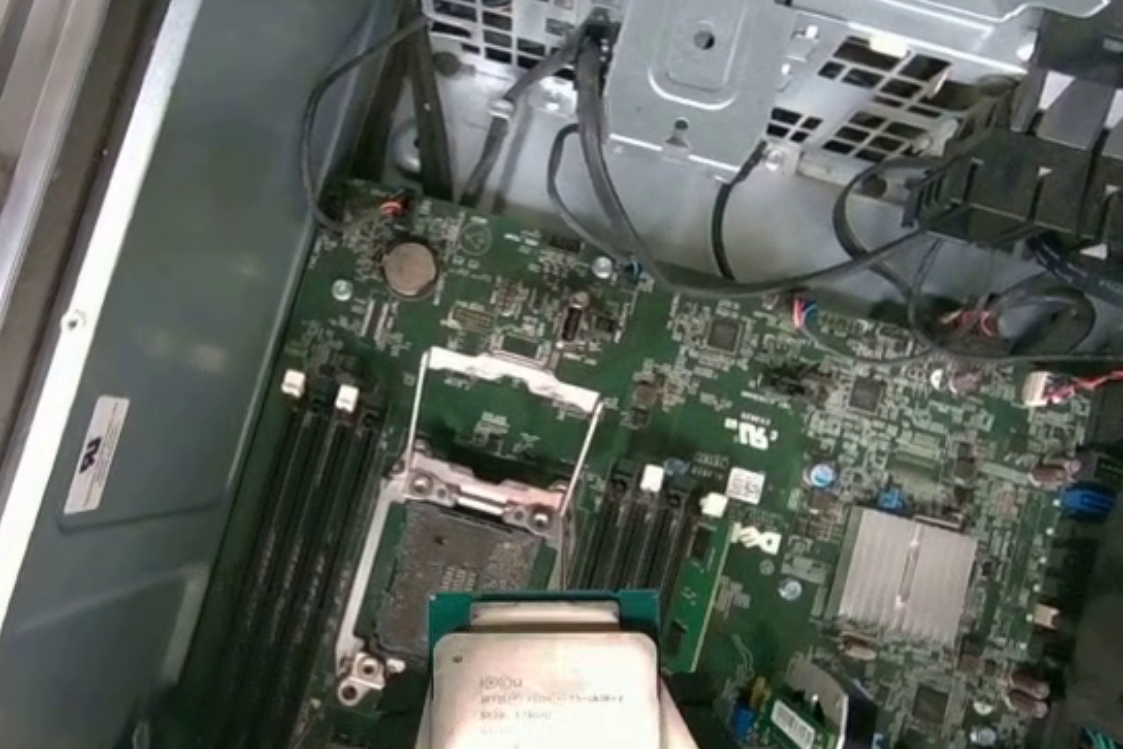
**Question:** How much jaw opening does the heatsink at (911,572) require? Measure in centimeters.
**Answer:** 4.7 cm

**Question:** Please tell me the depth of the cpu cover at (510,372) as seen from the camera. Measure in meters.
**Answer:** 0.315 m

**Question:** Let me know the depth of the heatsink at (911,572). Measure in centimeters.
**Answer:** 29.9 cm

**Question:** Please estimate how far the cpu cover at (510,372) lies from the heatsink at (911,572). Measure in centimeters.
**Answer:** 16.5 cm

